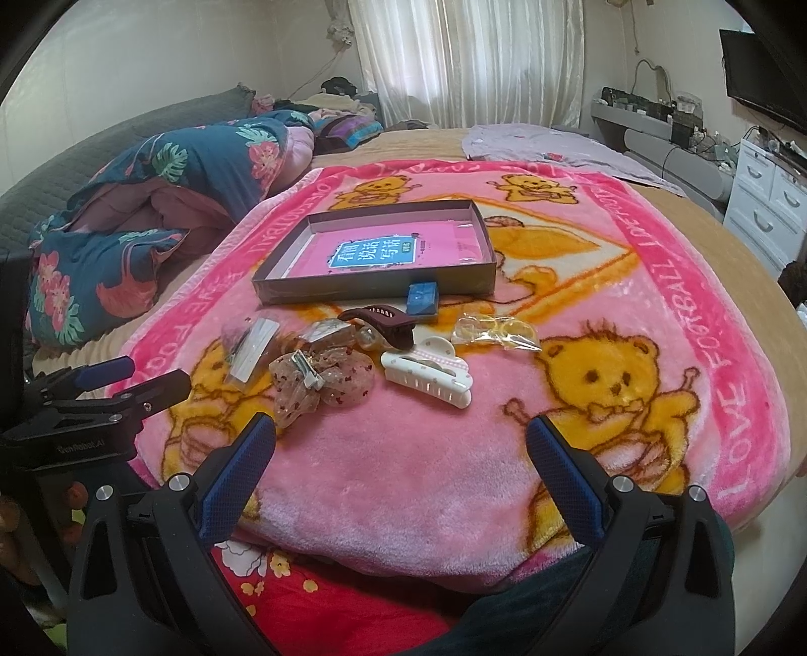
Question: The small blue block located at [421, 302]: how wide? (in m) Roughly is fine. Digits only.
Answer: 0.03

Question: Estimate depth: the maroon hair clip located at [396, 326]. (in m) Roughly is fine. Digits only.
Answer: 0.25

